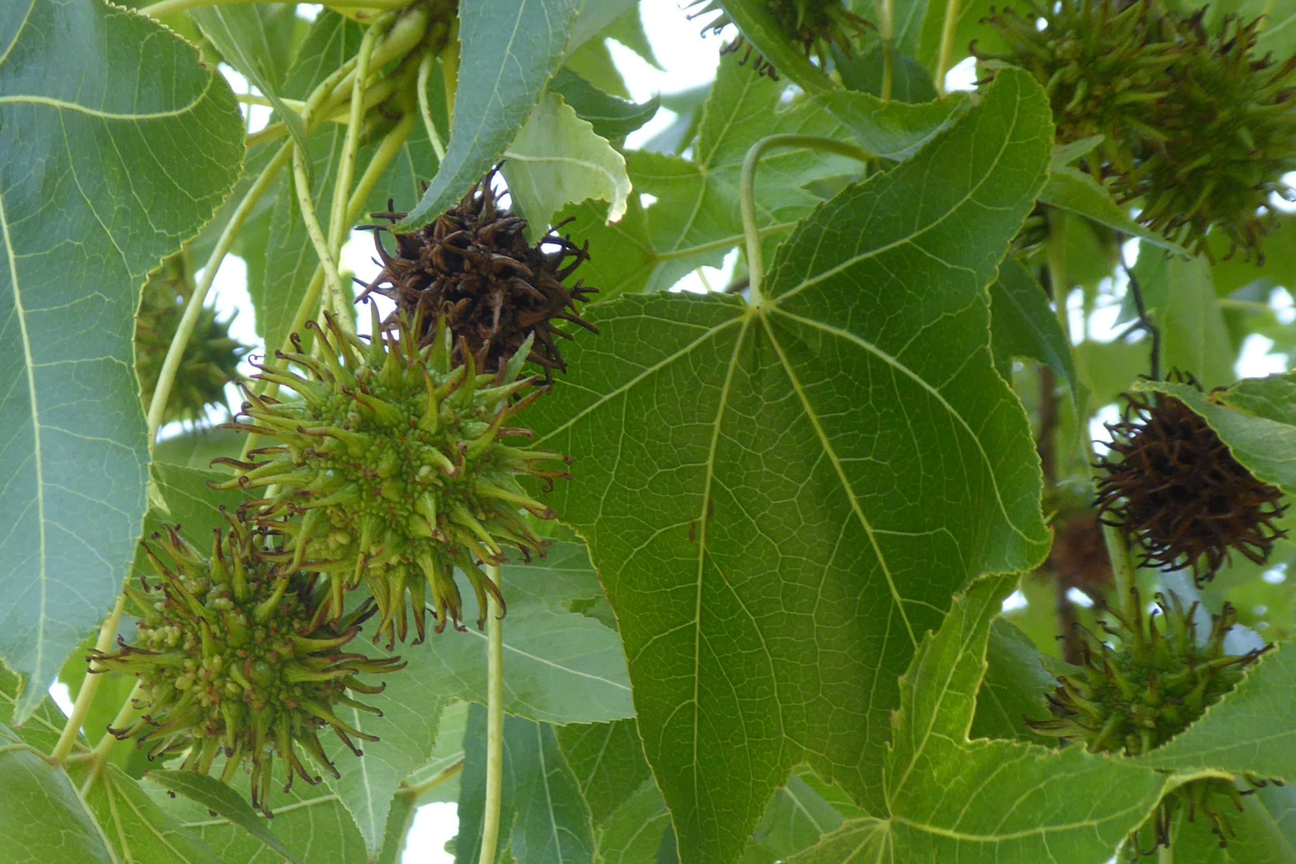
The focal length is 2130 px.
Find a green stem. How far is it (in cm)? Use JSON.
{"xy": [157, 422], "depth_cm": 23.3}
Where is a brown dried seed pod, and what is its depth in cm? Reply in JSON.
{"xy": [482, 285], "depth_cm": 21.8}
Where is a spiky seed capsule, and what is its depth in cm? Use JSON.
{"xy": [1170, 107], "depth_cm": 25.8}
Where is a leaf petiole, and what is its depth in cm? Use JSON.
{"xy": [485, 816], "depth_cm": 23.7}
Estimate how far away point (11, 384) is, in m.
0.201
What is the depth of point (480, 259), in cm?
21.7
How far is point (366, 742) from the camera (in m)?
0.251
